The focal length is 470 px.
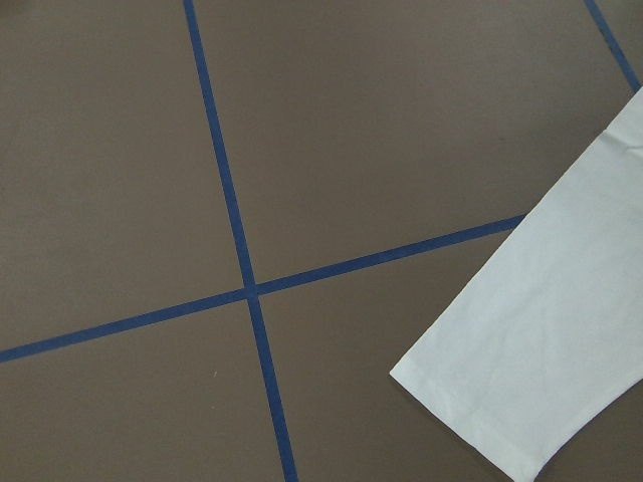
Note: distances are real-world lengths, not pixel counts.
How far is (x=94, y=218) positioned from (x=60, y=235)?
1.34 inches

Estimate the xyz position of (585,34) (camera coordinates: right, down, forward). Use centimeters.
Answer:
(26.2, -20.9, 46.4)

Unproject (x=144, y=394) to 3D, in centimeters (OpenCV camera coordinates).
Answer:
(-14.7, 12.4, 38.6)

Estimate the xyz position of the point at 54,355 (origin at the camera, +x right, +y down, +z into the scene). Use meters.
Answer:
(-0.228, 0.096, 0.398)

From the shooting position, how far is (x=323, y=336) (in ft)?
1.286

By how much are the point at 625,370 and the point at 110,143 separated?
497mm

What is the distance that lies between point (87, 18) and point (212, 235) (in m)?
0.290

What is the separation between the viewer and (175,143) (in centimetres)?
45.1

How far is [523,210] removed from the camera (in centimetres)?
41.5

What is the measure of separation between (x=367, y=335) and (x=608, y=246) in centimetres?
22.2

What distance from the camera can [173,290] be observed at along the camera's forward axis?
0.410 metres

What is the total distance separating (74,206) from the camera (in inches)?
17.20

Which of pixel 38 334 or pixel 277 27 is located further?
pixel 277 27

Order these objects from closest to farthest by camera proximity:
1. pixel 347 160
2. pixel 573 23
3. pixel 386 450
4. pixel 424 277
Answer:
pixel 386 450 → pixel 424 277 → pixel 347 160 → pixel 573 23

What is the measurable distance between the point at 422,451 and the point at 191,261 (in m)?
0.249

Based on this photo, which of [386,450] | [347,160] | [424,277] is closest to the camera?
[386,450]

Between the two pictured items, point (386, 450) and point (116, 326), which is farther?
point (116, 326)

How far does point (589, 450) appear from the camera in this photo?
35.7 centimetres

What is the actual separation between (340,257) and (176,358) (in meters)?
0.163

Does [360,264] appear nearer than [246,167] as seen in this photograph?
Yes

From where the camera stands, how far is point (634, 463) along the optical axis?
0.353m

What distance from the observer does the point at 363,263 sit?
0.408 m

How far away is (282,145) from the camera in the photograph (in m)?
0.445
